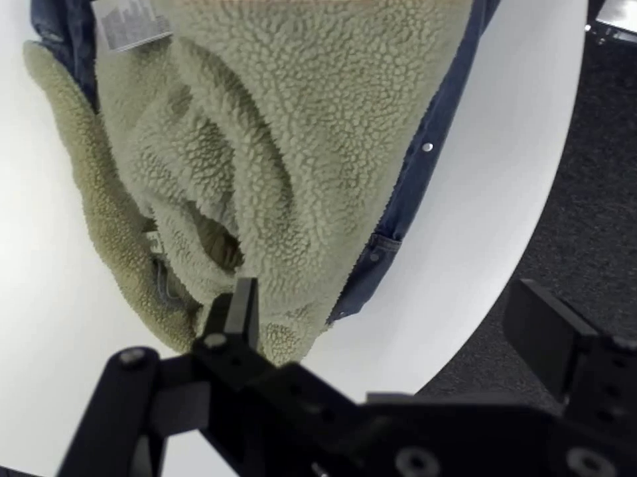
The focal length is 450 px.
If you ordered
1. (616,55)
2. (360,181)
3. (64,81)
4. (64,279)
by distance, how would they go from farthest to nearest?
(616,55) > (64,279) > (64,81) > (360,181)

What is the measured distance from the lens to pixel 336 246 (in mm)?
294

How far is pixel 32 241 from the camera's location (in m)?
0.517

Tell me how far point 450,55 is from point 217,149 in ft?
0.533

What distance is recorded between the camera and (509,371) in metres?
1.450

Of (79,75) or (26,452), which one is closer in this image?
(79,75)

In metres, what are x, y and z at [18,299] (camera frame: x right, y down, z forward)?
(-0.386, 0.079, 0.561)

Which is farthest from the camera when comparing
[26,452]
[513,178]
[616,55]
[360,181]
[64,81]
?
[616,55]

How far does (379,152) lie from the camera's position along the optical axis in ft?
0.932

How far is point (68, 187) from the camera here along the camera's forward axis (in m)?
0.482

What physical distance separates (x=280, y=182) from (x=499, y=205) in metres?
0.273

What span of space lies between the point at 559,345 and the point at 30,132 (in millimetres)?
509

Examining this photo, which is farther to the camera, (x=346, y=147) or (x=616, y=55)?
(x=616, y=55)

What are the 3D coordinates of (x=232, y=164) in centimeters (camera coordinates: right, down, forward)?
(-5.7, -4.9, 29.7)

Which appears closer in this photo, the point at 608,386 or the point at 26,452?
the point at 608,386

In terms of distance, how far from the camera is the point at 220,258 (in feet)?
1.352

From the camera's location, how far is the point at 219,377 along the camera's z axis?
0.333 ft

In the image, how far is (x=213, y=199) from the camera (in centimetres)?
30.5

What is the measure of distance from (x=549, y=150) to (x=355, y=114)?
0.835 ft

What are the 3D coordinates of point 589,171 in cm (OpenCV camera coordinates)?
(69.3, -17.3, 121.3)

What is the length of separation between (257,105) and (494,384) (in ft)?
4.766

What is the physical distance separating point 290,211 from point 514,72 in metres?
0.259

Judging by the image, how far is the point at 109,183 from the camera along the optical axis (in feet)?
1.439
